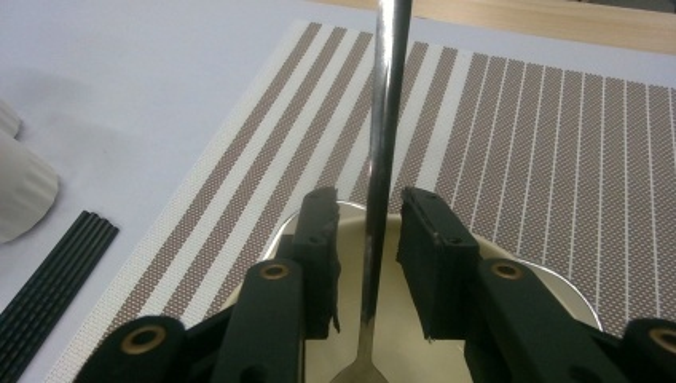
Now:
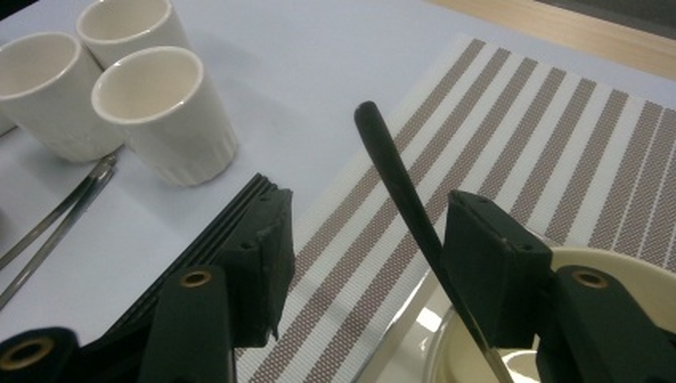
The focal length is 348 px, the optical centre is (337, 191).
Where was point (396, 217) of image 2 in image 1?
[233, 228]
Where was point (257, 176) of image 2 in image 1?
[84, 214]
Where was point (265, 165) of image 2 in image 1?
[94, 199]
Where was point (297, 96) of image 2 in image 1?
[128, 118]
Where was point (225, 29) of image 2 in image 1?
[48, 57]
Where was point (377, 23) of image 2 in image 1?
[213, 24]
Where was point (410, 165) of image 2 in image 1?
[247, 169]
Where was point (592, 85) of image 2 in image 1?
[423, 52]
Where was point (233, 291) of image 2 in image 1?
on the gripper
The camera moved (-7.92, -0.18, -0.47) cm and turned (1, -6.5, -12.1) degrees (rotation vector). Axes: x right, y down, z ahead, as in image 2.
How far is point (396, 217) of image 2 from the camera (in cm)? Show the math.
Same point in image 1: (233, 228)
Lens distortion: small
Without the rotation = (233, 228) rotated by (-1, 6.5, 12.1) degrees = (269, 215)
Shift in x = 269 - 396 = -127 px
Pixels from centre = 269 - 337 = -68 px
Depth = (focal length * move right - pixels from centre * move ahead) / shift = (348 * (-7.92) - (-68) * (-0.47)) / (-127) = (-2756.16 - 31.96) / (-127) = -2788.12 / (-127) = 22.0 cm
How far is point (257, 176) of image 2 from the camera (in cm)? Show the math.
Same point in image 1: (84, 214)
Lens distortion: small
Without the rotation = (84, 214) rotated by (-1, 6.5, 12.1) degrees = (140, 172)
Shift in x = 140 - 257 = -117 px
Pixels from centre = 140 - 337 = -197 px
Depth = (focal length * move right - pixels from centre * move ahead) / shift = (348 * (-7.92) - (-197) * (-0.47)) / (-117) = (-2756.16 - 92.59) / (-117) = -2848.75 / (-117) = 24.3 cm
